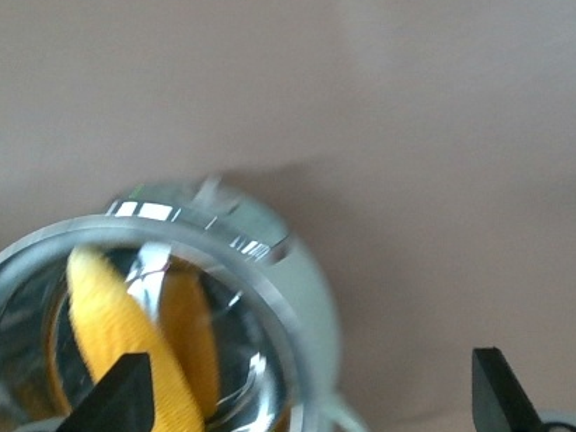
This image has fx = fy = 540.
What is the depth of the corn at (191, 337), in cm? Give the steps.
Physical size ~ 2.7 cm
Edges: (171, 344), (212, 331)
Apparent size = sqrt((212 - 171)**2 + (344 - 331)**2) = 43 px
Depth = focal length * physical size / apparent size = 540 * 2.7 / 43 = 33.9 cm
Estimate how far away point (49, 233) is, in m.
0.32
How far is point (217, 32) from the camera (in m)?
0.43
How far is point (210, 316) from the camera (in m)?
0.36
